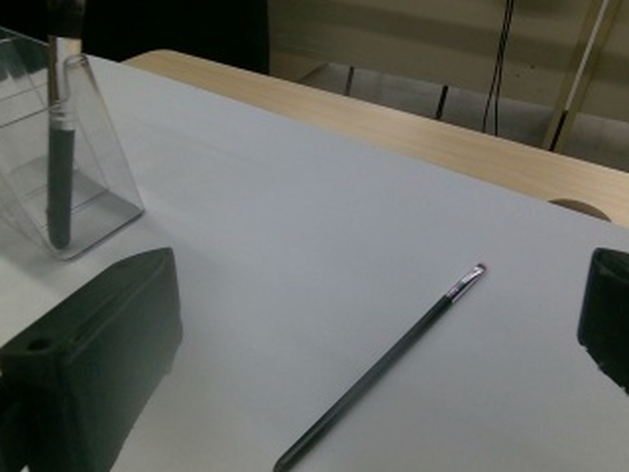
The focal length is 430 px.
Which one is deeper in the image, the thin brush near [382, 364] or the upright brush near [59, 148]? upright brush
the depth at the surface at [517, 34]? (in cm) 116
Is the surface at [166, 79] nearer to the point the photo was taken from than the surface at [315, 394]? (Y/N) N
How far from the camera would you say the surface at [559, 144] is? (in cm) 130
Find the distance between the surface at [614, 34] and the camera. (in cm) 107
